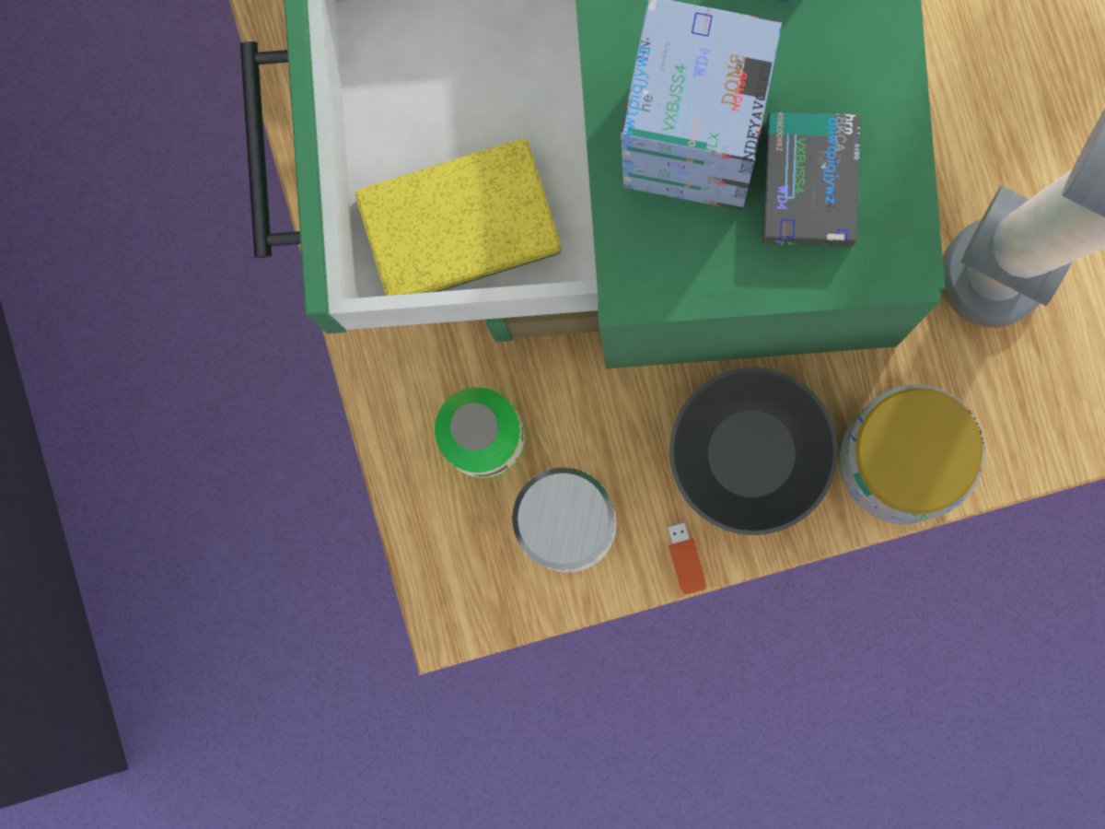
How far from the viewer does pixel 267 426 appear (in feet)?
9.079

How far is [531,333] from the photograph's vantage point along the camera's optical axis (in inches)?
78.17

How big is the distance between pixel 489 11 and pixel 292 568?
99.0 centimetres

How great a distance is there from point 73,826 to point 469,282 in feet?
3.525

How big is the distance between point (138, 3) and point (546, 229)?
1.070 metres

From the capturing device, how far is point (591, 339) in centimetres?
202.0

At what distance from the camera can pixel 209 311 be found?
9.108ft

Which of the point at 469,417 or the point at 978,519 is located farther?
the point at 978,519

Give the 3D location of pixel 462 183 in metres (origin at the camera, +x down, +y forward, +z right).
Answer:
(-0.144, 1.844, -0.056)

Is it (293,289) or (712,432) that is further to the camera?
(293,289)

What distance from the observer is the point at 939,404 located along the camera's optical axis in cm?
188.8

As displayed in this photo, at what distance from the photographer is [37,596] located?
2.560m

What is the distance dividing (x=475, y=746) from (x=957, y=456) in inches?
37.77

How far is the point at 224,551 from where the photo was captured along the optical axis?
276.1 cm

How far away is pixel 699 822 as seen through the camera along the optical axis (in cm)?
273.0

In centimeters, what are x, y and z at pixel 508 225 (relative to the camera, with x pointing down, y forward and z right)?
(-11.8, 184.1, -2.7)

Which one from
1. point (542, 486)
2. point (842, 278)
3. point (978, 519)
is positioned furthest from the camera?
point (978, 519)
